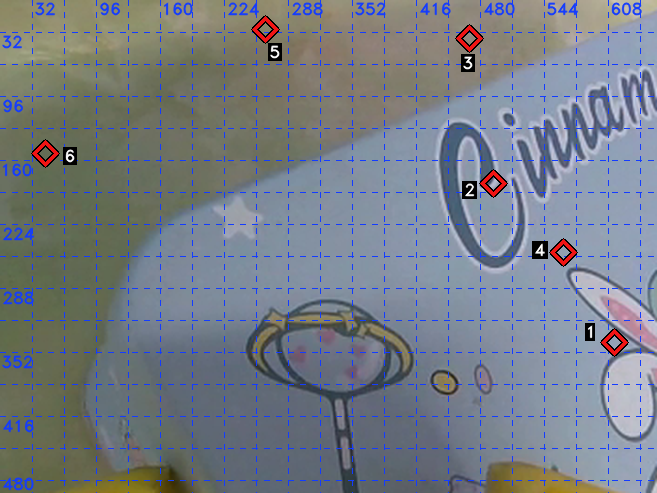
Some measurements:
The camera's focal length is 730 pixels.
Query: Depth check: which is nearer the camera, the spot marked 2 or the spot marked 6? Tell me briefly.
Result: The spot marked 2 is nearer.
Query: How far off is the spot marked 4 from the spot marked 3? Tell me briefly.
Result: Looks like 135 millimetres.
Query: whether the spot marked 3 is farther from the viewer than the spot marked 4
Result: Yes
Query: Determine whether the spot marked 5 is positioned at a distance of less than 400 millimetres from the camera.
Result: Yes
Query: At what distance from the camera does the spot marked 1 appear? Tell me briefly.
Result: 114 millimetres, roughly.
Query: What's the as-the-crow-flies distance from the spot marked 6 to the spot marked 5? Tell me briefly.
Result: roughly 71 millimetres
